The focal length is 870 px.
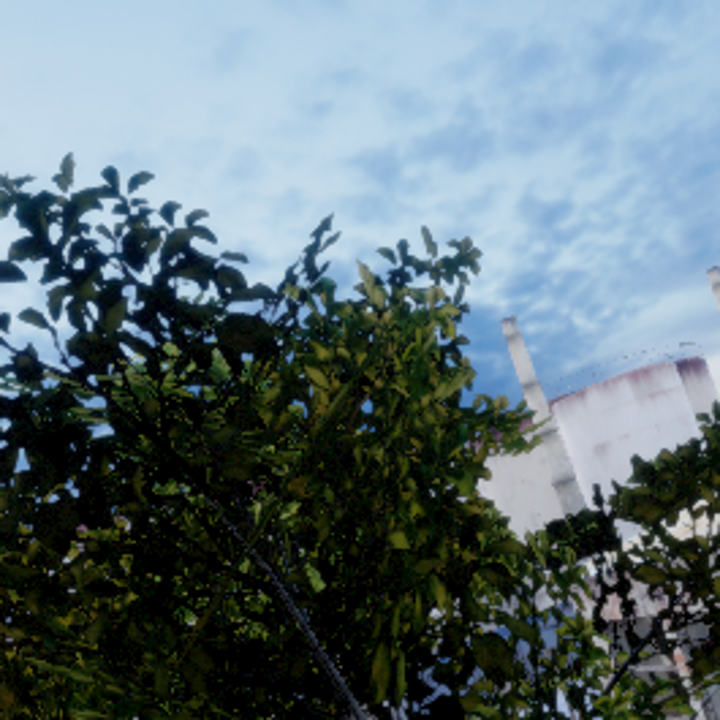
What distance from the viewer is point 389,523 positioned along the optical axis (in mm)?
3461

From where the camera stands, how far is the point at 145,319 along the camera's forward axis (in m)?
3.40

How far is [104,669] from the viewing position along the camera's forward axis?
10.8 ft

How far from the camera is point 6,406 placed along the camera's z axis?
325 centimetres

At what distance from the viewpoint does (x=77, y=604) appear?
614cm

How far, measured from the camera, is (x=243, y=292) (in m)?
3.48

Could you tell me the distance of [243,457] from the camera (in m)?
3.97
